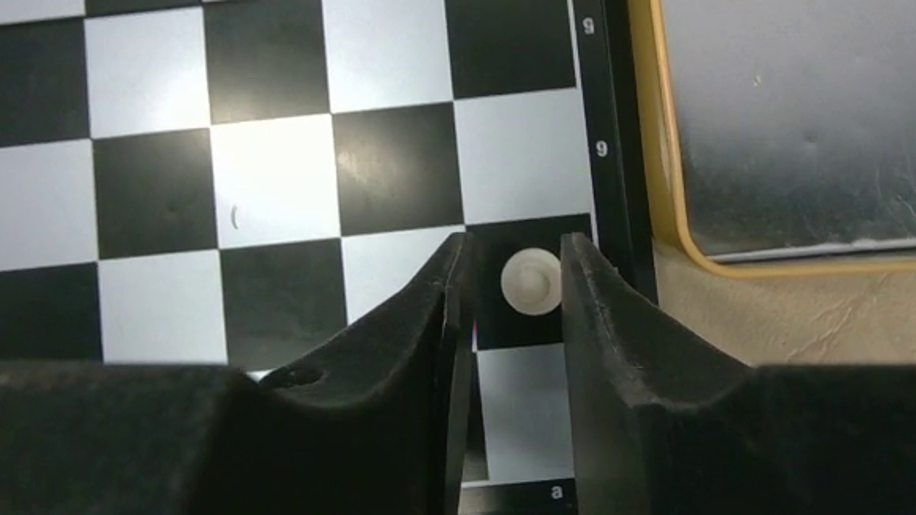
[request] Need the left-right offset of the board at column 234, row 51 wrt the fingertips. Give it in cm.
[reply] Approximately 7.3 centimeters left.
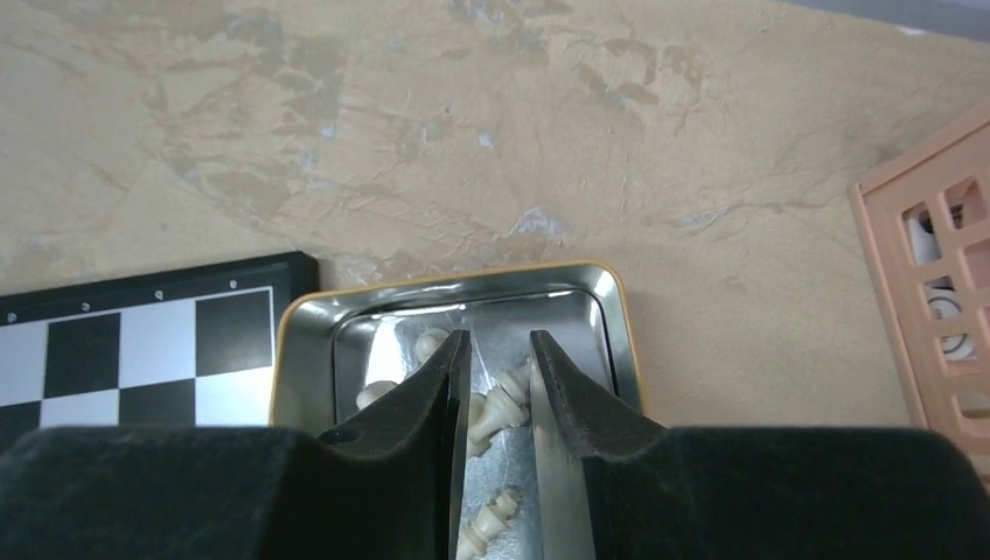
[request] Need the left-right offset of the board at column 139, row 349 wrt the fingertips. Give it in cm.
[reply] Approximately 14.6 centimeters left.
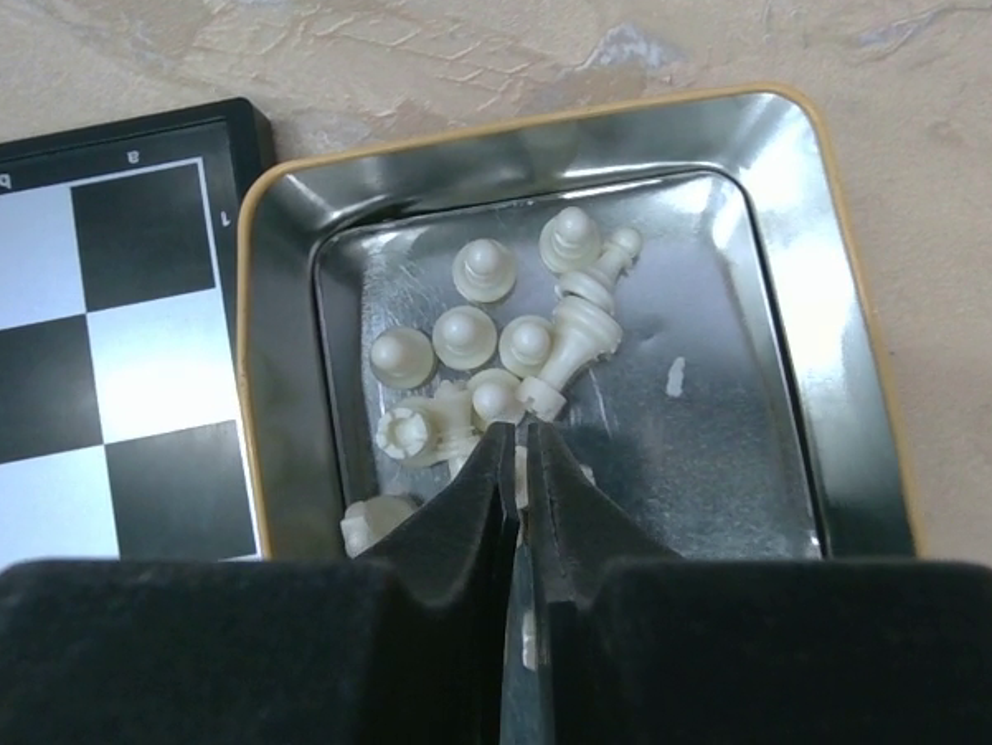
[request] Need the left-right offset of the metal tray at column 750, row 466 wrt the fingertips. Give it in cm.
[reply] Approximately 5.6 centimeters right.
